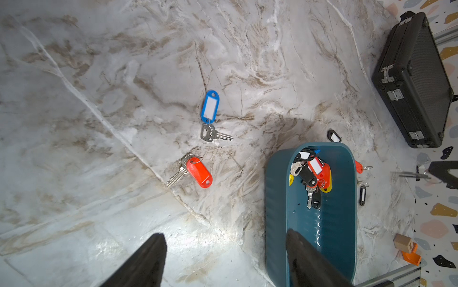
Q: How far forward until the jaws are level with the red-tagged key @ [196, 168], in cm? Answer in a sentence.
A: Only counting the approach direction, the red-tagged key @ [196, 168] is forward of the fingertip plane by 12.6 cm.
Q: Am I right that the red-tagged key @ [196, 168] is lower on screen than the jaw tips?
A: No.
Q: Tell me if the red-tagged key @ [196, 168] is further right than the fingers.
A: No.
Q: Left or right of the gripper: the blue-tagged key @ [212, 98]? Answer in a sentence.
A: Aligning the TCP with the blue-tagged key @ [212, 98] requires a shift to the left.
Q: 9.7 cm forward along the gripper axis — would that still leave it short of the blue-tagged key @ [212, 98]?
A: Yes.
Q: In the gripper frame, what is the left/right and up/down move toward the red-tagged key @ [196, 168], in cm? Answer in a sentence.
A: The sideways and vertical offset from the gripper's axis to the red-tagged key @ [196, 168] is 4.2 cm to the left and 3.6 cm down.
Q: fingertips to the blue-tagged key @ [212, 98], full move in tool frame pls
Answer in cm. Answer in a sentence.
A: In the end effector's own frame, reaching the blue-tagged key @ [212, 98] takes a move of 2.1 cm to the left, 4.3 cm up and 18.1 cm forward.
